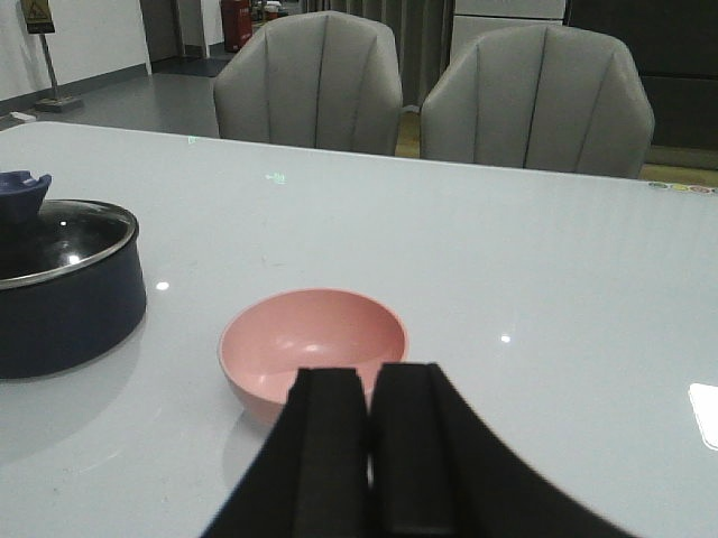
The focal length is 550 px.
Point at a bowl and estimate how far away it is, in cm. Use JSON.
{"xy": [320, 327], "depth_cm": 45.3}
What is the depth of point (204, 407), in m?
0.41
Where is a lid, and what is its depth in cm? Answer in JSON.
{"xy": [71, 234], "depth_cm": 45.4}
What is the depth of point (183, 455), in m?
0.38
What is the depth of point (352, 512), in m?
0.08
